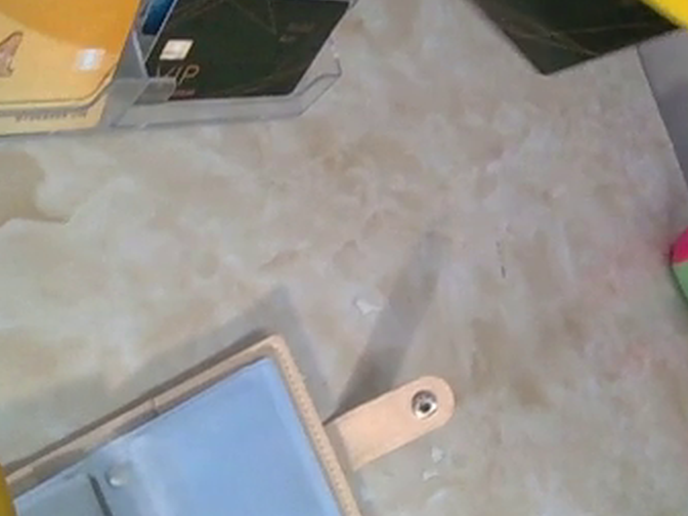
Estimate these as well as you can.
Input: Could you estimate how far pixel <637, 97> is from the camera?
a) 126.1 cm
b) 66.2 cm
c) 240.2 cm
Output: b
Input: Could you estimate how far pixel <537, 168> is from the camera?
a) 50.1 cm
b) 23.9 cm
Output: a
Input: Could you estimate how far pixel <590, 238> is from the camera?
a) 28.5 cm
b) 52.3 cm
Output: b
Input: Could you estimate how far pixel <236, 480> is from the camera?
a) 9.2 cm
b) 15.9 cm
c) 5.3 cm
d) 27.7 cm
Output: d
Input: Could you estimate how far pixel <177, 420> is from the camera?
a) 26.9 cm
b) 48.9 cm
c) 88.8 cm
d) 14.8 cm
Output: a
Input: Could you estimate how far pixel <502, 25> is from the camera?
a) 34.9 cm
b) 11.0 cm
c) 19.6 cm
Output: c
